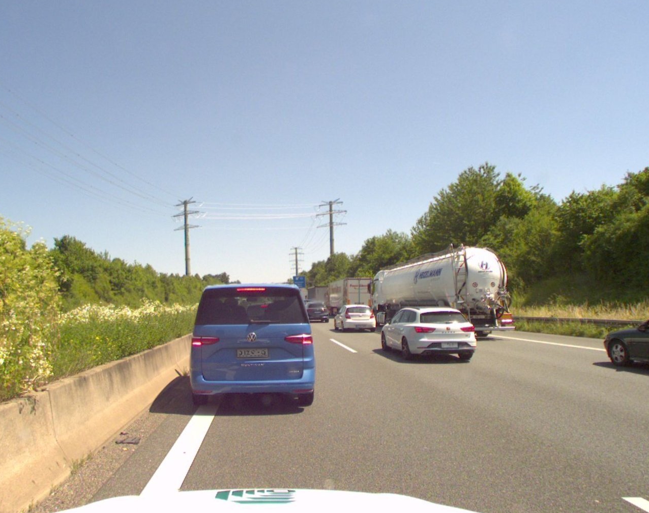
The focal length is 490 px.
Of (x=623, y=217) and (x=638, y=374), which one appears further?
(x=623, y=217)

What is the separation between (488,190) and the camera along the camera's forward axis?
54263 millimetres

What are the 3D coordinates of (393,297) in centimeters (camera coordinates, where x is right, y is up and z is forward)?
(381, -250, 3018)

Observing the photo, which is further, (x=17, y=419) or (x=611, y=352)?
(x=611, y=352)

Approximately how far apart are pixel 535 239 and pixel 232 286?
3895cm

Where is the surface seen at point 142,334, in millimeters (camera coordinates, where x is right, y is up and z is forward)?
(-2905, -1209, 7340)

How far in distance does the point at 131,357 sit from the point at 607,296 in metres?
29.3

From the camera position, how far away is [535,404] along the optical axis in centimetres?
776

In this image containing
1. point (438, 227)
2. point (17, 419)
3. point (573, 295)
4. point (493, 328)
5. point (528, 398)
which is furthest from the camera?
point (438, 227)

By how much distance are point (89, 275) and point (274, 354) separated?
246ft

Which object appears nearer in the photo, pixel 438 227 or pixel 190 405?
pixel 190 405

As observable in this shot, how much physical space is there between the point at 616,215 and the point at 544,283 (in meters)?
6.67

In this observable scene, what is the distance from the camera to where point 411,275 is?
1043 inches

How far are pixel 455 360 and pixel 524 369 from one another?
2.33m

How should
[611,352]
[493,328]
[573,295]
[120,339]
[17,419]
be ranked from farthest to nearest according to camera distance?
[573,295] > [493,328] > [611,352] > [120,339] > [17,419]

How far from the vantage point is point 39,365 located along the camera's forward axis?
3898 millimetres

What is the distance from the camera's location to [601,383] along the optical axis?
9.70m

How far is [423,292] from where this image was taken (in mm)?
24618

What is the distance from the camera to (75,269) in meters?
61.3

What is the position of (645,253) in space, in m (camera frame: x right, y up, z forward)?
(16.41, -0.05, 29.01)

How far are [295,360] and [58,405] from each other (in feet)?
11.2

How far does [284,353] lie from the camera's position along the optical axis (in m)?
7.02

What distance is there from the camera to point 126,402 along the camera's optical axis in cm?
624
